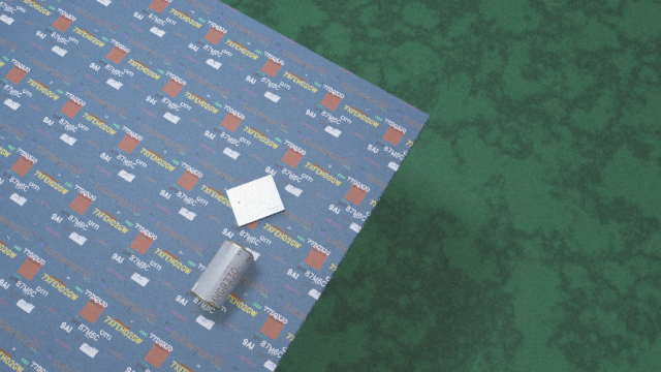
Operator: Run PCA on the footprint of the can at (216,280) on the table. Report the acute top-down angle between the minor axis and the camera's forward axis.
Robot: About 58°
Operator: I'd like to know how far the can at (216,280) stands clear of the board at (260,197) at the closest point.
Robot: About 0.04m
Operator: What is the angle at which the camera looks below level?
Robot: About 72°
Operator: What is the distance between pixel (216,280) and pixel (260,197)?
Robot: About 0.20m
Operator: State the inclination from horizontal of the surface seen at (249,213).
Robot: About 0°
